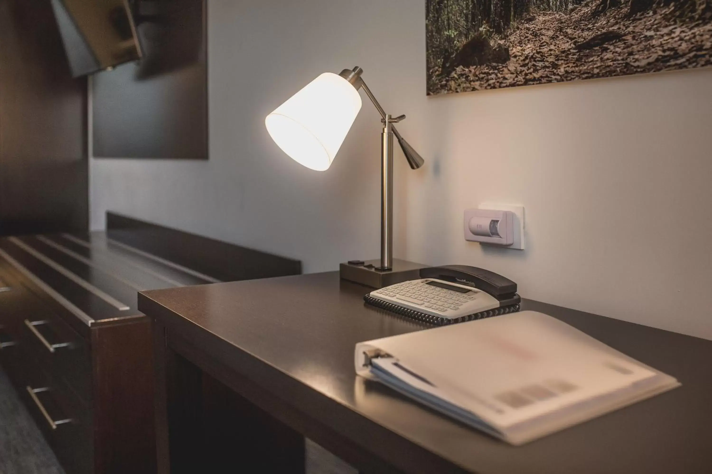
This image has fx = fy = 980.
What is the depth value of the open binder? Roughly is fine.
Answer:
It's about 1.3 meters away.
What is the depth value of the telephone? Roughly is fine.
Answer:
It's about 1.6 meters away.
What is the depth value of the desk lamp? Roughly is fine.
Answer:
It's about 1.8 meters away.
